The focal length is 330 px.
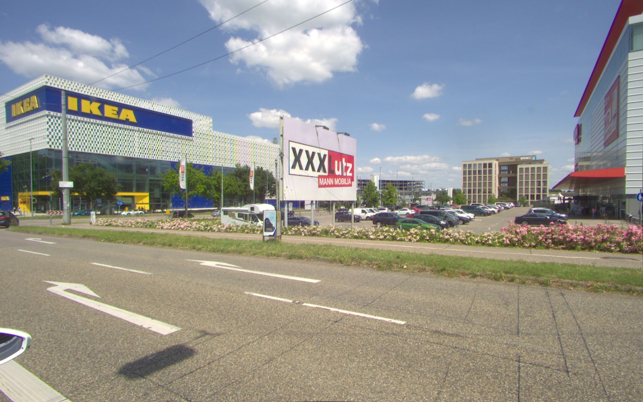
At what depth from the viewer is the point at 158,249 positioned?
12.1 metres

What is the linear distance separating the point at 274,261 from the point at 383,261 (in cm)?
307

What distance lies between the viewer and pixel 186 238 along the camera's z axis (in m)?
13.9

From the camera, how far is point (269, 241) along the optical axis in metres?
11.7

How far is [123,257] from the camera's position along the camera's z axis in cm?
1013

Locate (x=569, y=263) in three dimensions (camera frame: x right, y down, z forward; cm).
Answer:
(604, 132, 802)

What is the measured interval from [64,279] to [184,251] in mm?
4611

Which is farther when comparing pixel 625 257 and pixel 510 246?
pixel 510 246

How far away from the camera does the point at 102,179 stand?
71522 millimetres

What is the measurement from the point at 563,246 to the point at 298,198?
11.8m

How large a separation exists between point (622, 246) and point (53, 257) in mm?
17106

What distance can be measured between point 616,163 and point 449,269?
56.3 metres

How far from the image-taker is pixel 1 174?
69371 millimetres

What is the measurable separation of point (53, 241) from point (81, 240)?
1068 mm

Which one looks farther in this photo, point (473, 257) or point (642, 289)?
point (473, 257)

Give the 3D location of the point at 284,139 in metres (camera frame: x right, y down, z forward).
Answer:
(-1.95, -3.37, 17.01)

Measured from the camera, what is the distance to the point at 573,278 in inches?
253

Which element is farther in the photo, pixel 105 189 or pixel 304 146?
pixel 105 189

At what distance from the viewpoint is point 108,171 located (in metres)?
76.9

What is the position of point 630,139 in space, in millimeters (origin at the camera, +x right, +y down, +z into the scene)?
(38655, -8185, 41209)

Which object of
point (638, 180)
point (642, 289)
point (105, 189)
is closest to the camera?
point (642, 289)

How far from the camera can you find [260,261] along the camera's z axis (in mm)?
9443

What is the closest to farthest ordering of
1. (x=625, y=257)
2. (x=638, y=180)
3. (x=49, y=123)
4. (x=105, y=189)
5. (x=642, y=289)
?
1. (x=642, y=289)
2. (x=625, y=257)
3. (x=638, y=180)
4. (x=105, y=189)
5. (x=49, y=123)
